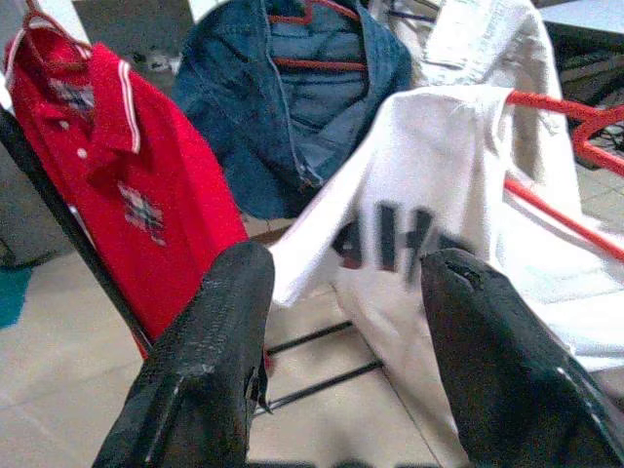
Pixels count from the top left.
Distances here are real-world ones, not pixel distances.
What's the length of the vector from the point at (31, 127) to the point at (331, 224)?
Roughly 41.7 centimetres in a straight line.
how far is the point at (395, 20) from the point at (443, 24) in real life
Looks like 17.5 centimetres.
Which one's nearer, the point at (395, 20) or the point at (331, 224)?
The nearer one is the point at (331, 224).
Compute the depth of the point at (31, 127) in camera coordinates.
50.5 centimetres, roughly.
